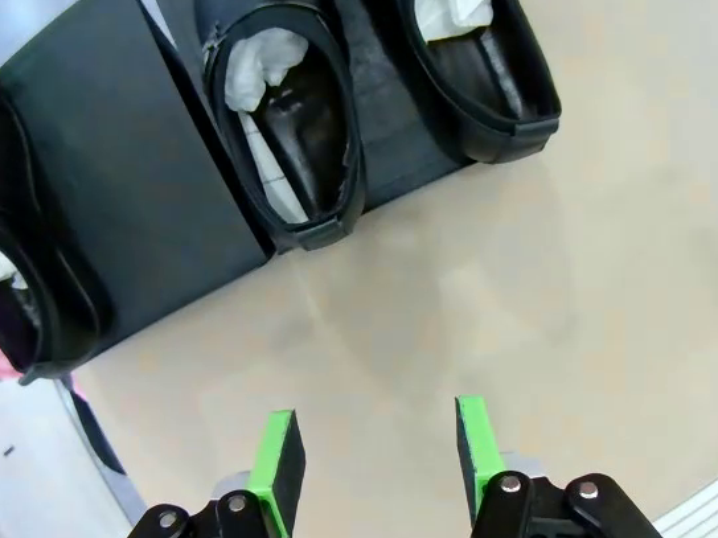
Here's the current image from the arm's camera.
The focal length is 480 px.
| distance from camera to the surface at (1, 284) | 0.287 meters |
| real distance the surface at (704, 191) to the surface at (661, 29) | 0.163 meters |
| the surface at (421, 458) depth value | 0.387 meters |
| the surface at (425, 532) camera depth | 0.388 meters |
| sensor-to-surface at (259, 399) distance | 0.397 meters |
| which nearer the surface at (544, 118) vs the surface at (661, 29) | the surface at (544, 118) |
